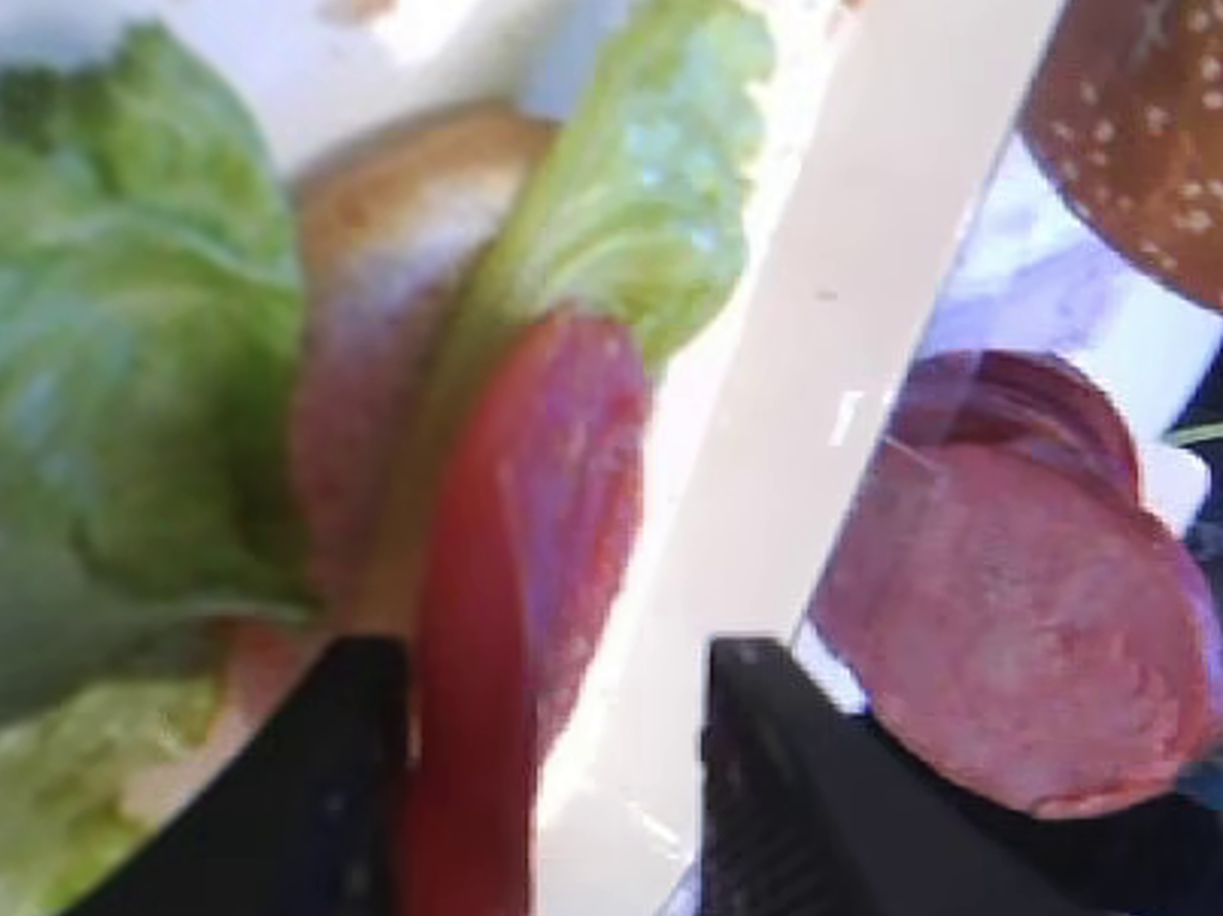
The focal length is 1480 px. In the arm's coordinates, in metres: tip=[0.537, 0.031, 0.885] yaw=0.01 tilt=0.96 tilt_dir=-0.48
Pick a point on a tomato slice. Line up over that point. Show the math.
Tomato slice: at (511, 656)
Where the gripper would land: (296, 566)
Gap right in the image ≈ -0.003 m
Gap up in the image ≈ 0.013 m, ignoring height (the point only appears below the landing spot because of the viewpoint)
Image right, in the arm's axes = (cos(yaw), sin(yaw)) = (cos(0.01), sin(0.01)) = (1.000, 0.010)
Image up, in the arm's axes = (-sin(yaw), cos(yaw)) = (-0.010, 1.000)
Move = gap right × image right + gap up × image up = -0.003 × (1.000, 0.010) + 0.013 × (-0.010, 1.000) = (-0.003, 0.013) m
Target = tip + move = (0.537, 0.031) + (-0.003, 0.013) = (0.534, 0.044) m
Length of the move = √((-0.003)² + 0.013²) = 0.013 m
Already lined up (within 0.02 m)? 0.013 < 0.02, so yes
